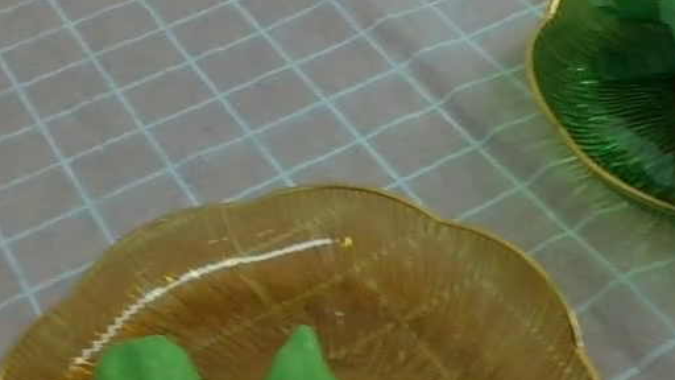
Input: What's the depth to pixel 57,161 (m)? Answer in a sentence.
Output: Seen from the camera, pixel 57,161 lies at a depth of 0.606 meters.
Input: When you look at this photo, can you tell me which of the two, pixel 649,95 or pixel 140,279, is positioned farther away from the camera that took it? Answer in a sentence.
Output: Out of pixel 649,95 and pixel 140,279, the one further from the camera is pixel 649,95.
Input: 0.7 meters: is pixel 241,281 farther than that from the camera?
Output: no
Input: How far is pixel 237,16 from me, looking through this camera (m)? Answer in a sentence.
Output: The distance between the lens and pixel 237,16 is 0.677 meters.
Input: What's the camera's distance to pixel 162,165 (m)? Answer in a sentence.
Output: Relative to the camera, pixel 162,165 sits at a depth of 0.600 meters.
